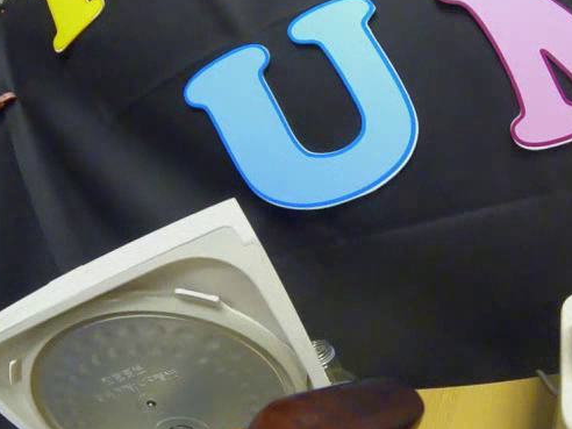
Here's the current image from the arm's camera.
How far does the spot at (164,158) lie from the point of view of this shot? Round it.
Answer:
60 centimeters.
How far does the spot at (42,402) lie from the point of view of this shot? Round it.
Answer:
18 centimeters.
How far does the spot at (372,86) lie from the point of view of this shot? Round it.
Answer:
44 centimeters.
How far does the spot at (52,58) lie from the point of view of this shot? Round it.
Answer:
59 centimeters.
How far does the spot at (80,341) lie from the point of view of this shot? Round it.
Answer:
18 centimeters.
